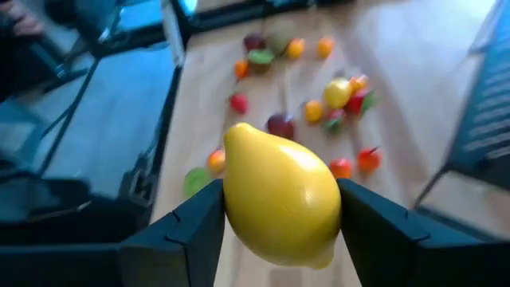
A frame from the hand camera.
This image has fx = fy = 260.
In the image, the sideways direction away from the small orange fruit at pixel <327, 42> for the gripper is left.
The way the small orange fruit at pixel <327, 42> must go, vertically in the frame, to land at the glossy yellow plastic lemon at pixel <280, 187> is down.
